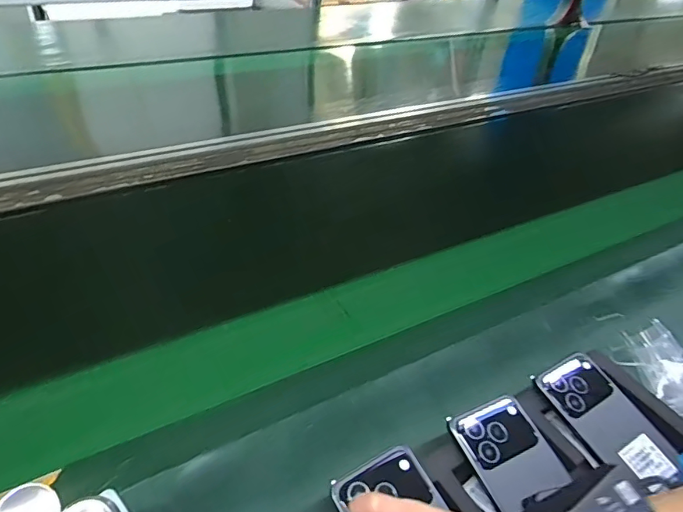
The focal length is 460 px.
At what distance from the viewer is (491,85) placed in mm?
2218

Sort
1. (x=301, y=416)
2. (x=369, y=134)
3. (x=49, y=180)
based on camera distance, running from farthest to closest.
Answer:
(x=369, y=134), (x=49, y=180), (x=301, y=416)

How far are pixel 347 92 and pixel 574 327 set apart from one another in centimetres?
221.1

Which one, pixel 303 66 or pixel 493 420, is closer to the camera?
pixel 493 420

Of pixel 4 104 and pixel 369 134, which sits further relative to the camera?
pixel 4 104

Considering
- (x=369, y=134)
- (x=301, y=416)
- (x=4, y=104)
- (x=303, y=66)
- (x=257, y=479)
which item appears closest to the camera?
(x=257, y=479)

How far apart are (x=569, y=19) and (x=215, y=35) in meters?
1.655

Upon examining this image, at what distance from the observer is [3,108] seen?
2.071m

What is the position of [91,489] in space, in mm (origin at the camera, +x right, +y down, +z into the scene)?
(-203, 190, 359)

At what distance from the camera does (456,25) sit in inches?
66.00

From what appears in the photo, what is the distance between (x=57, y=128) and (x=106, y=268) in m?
1.905

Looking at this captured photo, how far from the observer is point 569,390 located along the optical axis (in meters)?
0.461

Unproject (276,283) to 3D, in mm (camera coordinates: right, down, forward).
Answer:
(-137, 57, 960)

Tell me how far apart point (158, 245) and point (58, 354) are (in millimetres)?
253

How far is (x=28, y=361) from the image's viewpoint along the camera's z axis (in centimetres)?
71.6

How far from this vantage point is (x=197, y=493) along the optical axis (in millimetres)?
377

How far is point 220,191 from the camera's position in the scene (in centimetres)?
85.0

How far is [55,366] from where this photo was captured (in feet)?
2.447

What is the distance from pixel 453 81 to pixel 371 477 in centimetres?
222.3

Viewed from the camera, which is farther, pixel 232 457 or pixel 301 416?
pixel 301 416

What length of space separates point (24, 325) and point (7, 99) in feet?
6.356

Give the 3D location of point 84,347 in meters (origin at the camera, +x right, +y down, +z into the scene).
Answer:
(-0.457, 0.163, 0.784)

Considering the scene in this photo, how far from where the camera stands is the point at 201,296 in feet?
2.950
